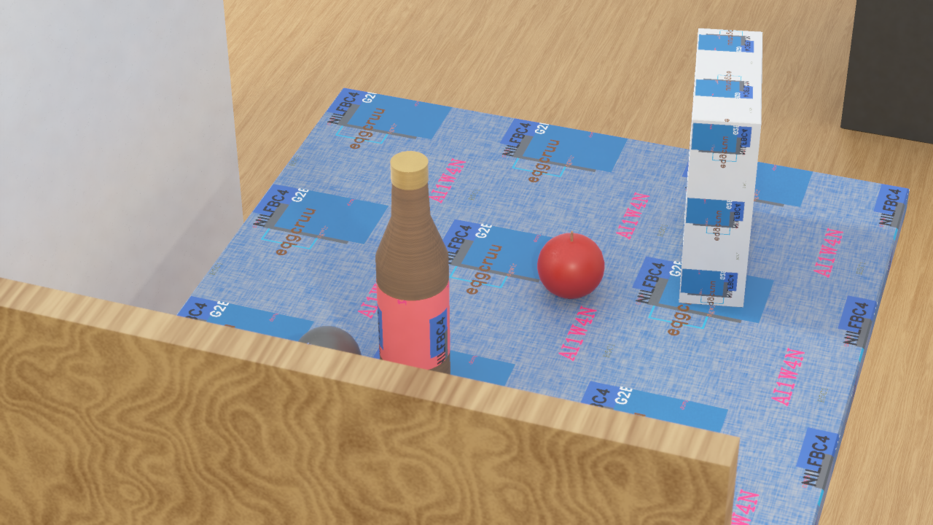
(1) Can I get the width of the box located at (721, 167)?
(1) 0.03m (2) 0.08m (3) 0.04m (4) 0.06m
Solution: 4
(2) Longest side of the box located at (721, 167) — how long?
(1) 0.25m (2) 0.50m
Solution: 1
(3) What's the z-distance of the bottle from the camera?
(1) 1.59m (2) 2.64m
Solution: 1
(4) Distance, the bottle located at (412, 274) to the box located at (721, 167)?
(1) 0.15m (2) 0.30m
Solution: 2
